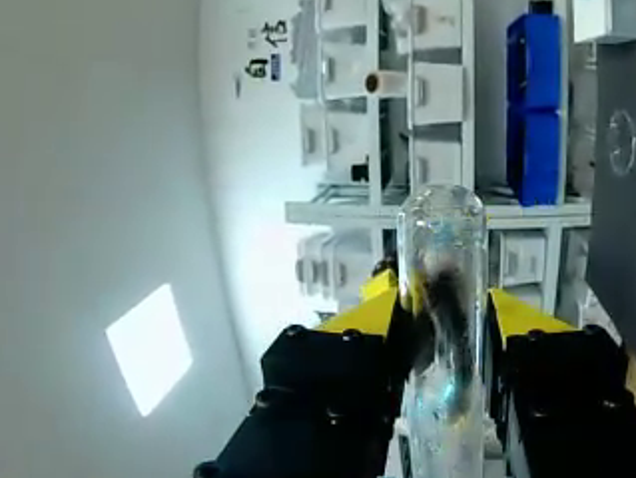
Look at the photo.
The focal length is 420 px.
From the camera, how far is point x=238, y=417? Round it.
approximately 128 in
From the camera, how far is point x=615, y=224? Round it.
approximately 20 in
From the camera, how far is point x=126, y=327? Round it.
approximately 81 in
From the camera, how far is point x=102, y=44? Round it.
approximately 68 in
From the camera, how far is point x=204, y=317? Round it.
approximately 112 in
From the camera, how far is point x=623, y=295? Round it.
approximately 19 in
